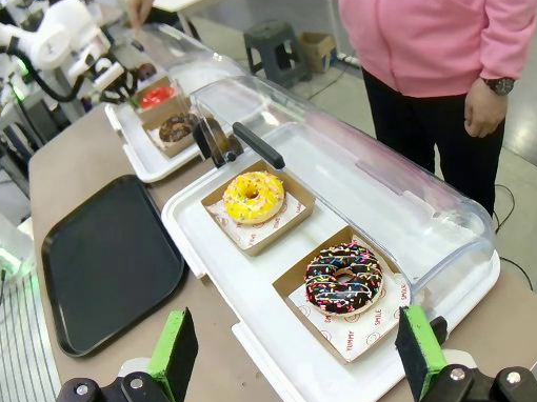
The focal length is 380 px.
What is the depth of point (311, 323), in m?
0.439
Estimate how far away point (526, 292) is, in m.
0.420
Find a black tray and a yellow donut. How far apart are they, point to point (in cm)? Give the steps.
Black tray: pixel (113, 262), depth ≈ 58.0 cm
Yellow donut: pixel (253, 198), depth ≈ 57.9 cm
Offset across the image ≈ 27.4 cm
Depth offset = 58.0 − 57.9 = 0.1 cm
Distance = √(offset across the image² + depth offset²) = √(27.4² + 0.1²) = 27.4 cm
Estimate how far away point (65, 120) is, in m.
2.367
